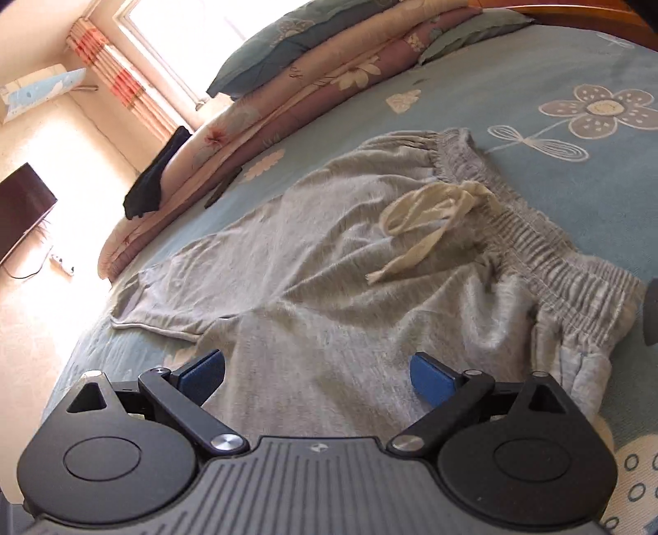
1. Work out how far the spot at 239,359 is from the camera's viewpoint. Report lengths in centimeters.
24.6
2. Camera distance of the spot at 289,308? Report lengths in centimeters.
24.6
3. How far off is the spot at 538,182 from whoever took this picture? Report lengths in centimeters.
18.3
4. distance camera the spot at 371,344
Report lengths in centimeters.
18.1
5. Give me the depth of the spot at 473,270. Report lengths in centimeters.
15.5
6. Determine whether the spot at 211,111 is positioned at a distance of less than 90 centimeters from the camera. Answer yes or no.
No
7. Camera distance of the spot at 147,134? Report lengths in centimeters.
223.7
